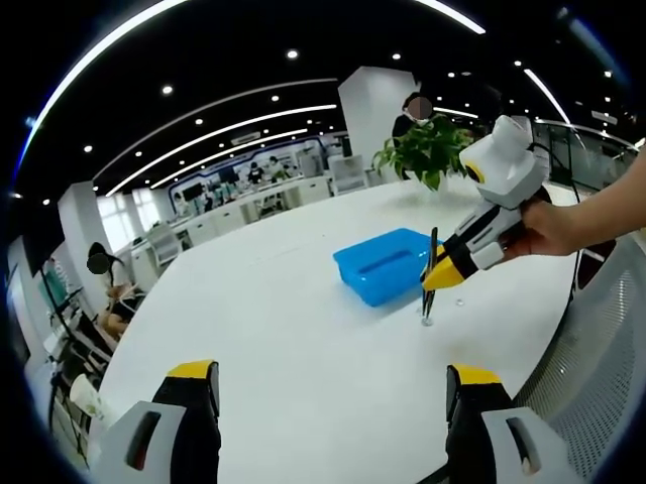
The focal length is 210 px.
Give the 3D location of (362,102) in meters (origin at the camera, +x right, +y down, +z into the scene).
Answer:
(0.442, -2.516, 2.653)

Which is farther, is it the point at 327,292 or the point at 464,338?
the point at 327,292

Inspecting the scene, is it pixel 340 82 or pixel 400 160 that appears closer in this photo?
pixel 400 160

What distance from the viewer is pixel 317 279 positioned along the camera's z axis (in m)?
0.417

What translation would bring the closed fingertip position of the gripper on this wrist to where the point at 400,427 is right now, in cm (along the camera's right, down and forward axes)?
(5.7, 9.6, 3.2)

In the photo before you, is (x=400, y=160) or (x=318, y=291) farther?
(x=400, y=160)

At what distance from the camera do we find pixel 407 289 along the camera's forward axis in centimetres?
32.8

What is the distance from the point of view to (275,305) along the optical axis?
371 mm

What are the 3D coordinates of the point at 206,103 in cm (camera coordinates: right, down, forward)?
(-210.3, -259.7, 227.6)

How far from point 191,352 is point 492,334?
0.459 meters

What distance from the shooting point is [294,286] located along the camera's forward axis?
41.2 centimetres

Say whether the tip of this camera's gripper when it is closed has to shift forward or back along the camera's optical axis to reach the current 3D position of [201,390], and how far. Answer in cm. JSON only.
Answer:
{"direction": "back", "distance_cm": 5.7}

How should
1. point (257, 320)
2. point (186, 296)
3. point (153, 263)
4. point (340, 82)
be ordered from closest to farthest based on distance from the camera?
point (257, 320) < point (186, 296) < point (153, 263) < point (340, 82)

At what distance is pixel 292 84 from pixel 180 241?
10.017 feet

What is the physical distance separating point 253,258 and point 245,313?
0.263 m

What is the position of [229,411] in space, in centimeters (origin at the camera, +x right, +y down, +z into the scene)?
(-12.6, 18.0, 18.5)

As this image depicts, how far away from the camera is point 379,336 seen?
10.24 inches

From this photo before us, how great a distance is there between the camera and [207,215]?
2.266m

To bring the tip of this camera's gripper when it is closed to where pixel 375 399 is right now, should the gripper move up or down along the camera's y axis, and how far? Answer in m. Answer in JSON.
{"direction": "down", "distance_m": 0.083}

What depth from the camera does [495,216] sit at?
169mm

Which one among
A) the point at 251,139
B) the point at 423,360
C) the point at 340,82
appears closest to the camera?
the point at 423,360

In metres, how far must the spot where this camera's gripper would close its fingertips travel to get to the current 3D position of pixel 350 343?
0.153

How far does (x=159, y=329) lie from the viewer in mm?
355

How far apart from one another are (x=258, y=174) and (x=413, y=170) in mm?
4777

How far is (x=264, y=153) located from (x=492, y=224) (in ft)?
17.486

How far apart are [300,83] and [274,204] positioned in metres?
2.475

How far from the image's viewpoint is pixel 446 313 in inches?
10.35
